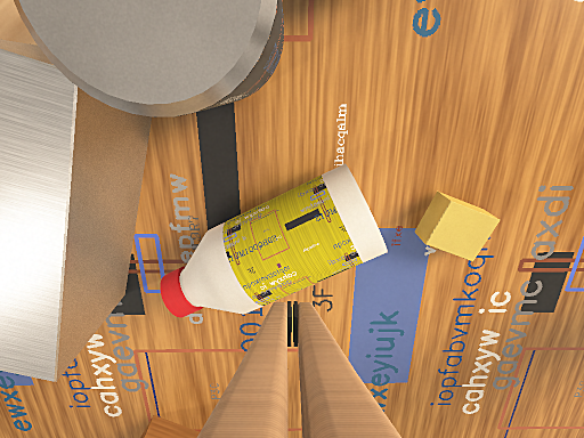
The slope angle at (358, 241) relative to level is 8°.
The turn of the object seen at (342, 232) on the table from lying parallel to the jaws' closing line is 28°.
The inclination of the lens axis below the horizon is 69°.
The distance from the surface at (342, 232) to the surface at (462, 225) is 0.09 m.
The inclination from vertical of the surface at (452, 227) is 90°.
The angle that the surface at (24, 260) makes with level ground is 0°.
